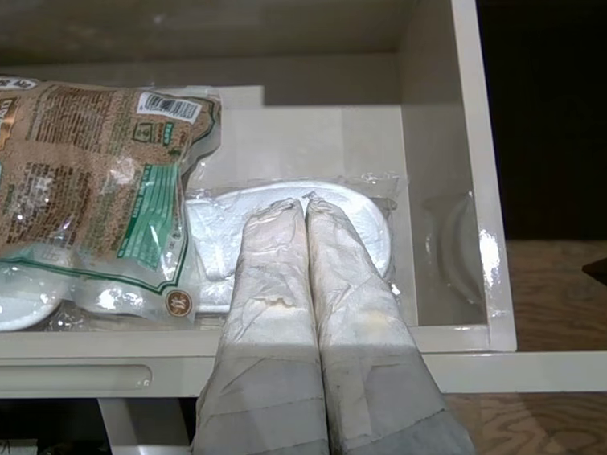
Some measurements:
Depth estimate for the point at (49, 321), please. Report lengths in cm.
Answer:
Roughly 38 cm
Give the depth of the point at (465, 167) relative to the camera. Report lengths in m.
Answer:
Roughly 0.33 m
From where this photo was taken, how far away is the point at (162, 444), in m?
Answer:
Roughly 0.54 m
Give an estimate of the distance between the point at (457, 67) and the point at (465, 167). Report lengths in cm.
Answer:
Roughly 6 cm
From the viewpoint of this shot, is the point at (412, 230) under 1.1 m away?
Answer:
Yes
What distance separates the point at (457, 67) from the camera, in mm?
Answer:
Roughly 338 mm
